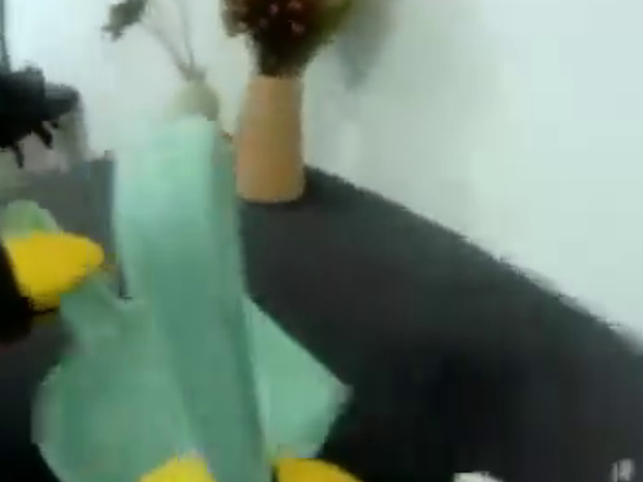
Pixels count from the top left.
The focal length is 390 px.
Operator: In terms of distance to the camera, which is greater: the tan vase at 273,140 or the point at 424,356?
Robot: tan vase at 273,140
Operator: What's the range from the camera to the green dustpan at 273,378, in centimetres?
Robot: 20.9
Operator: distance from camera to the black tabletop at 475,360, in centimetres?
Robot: 27.8
